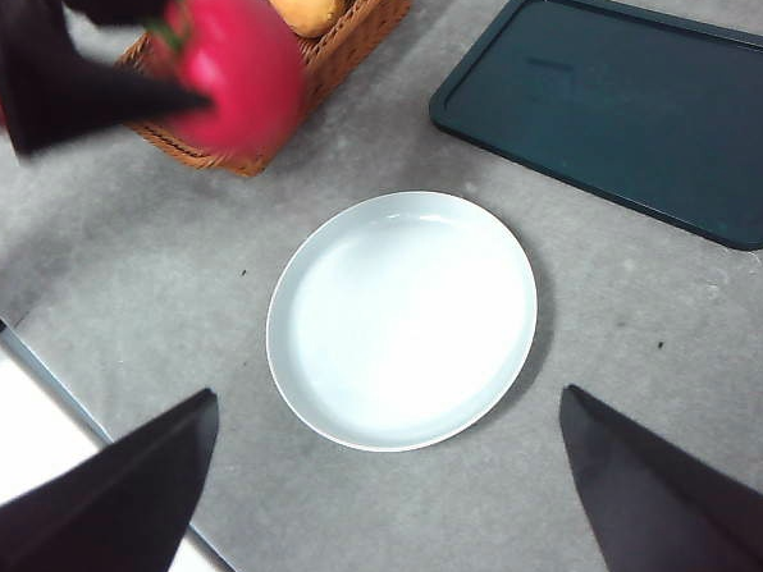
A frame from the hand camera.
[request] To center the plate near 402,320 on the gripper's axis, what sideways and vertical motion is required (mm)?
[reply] Right 9 mm / down 104 mm.
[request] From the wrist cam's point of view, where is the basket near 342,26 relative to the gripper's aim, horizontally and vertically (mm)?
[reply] Left 38 mm / up 84 mm.
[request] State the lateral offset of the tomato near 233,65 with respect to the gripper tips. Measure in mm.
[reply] Left 68 mm.
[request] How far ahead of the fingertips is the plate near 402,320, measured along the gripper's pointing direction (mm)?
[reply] 249 mm.
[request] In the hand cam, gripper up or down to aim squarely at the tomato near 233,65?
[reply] Up.
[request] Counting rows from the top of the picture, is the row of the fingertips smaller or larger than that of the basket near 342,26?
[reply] Larger.
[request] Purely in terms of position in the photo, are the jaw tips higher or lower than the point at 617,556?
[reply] Higher.
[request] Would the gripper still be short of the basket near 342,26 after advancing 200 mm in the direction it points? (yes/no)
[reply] Yes.
